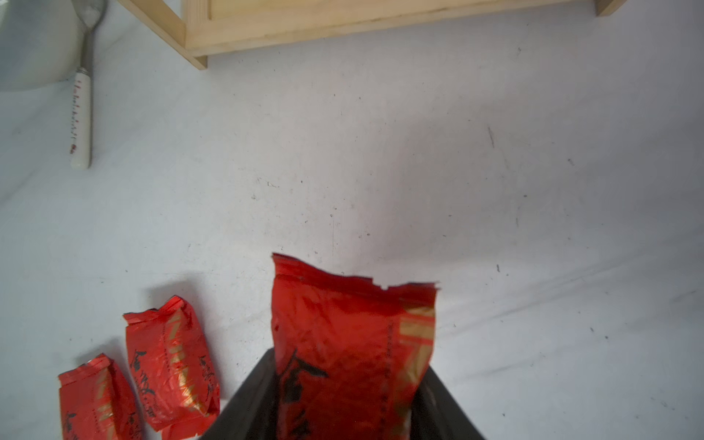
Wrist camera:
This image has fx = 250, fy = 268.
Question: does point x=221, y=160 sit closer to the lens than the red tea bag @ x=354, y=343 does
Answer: nope

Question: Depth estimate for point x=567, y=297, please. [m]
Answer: approximately 0.165 m

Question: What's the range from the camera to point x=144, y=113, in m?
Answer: approximately 0.225 m

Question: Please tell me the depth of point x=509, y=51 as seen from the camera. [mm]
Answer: approximately 178 mm

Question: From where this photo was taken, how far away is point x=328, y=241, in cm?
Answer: approximately 19.2 cm

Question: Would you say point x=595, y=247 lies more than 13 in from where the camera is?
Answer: nope

